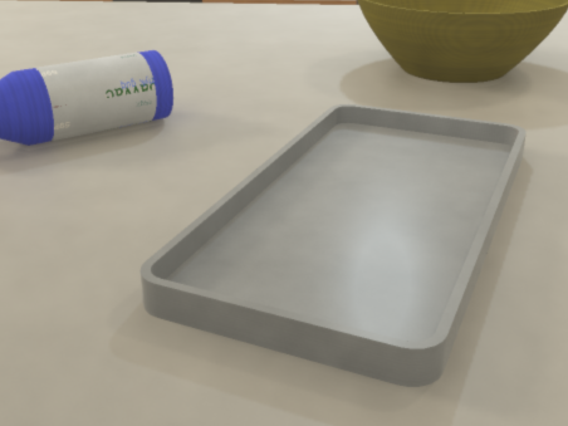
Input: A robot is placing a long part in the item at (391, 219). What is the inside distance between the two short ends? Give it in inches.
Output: 10.9
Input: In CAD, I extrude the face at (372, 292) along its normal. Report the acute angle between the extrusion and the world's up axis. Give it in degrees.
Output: 0
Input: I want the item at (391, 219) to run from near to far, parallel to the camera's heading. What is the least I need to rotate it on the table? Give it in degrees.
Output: 24
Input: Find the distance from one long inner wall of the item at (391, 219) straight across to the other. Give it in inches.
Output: 5.3
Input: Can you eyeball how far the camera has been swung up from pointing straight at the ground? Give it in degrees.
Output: 64
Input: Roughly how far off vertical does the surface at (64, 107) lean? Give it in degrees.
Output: 8
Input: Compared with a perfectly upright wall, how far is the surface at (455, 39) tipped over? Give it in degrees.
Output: 30
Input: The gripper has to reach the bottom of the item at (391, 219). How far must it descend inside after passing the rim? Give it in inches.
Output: 0.5
